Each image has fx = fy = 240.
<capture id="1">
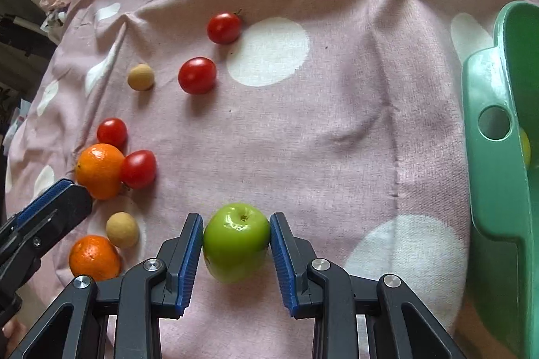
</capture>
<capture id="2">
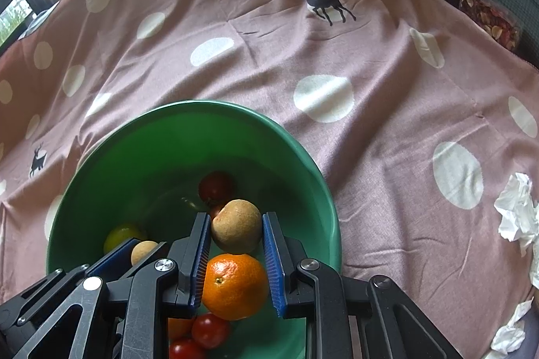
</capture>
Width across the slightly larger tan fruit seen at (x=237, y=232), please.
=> 1.0 in
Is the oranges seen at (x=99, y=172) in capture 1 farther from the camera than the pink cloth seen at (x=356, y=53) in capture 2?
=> no
